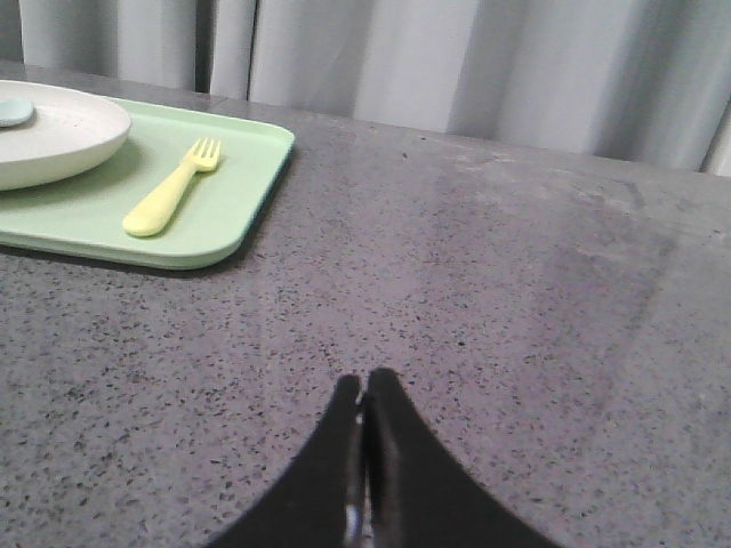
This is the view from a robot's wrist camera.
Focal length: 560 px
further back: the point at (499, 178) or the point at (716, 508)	the point at (499, 178)
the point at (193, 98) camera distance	631 mm
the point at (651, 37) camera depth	587 mm
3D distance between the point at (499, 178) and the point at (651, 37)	241 mm
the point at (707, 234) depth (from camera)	465 mm
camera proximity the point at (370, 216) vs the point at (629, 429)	the point at (629, 429)
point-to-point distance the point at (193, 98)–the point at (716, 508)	596 mm
